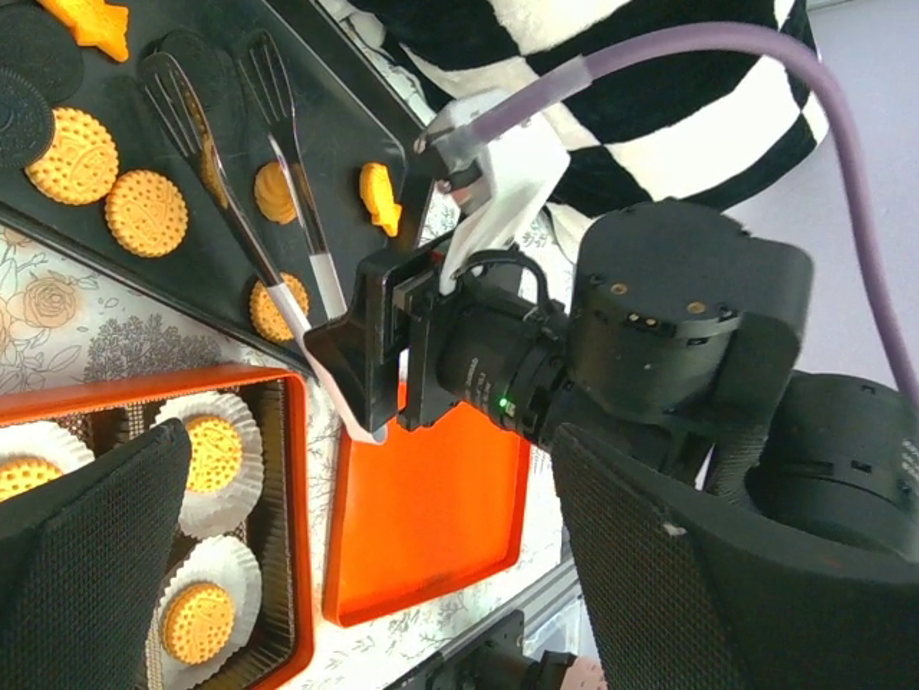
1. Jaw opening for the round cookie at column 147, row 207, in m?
0.047m
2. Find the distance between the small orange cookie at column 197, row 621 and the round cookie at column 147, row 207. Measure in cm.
25.4cm
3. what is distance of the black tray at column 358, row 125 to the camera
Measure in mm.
496mm
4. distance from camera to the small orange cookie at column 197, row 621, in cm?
38.5cm
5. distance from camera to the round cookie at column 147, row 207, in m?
0.348m
